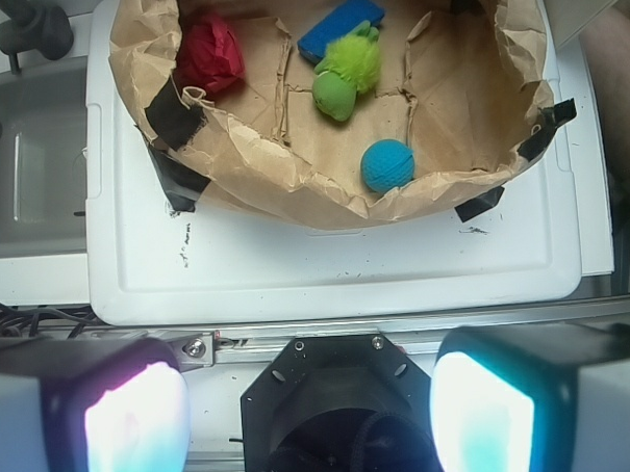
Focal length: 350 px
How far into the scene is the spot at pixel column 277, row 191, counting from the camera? 16.4 centimetres
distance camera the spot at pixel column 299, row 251 27.6 centimetres
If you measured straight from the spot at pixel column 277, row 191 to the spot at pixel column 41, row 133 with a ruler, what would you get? 31.0 centimetres
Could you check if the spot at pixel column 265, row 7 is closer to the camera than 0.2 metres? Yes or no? No
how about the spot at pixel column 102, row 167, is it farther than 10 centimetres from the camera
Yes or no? Yes
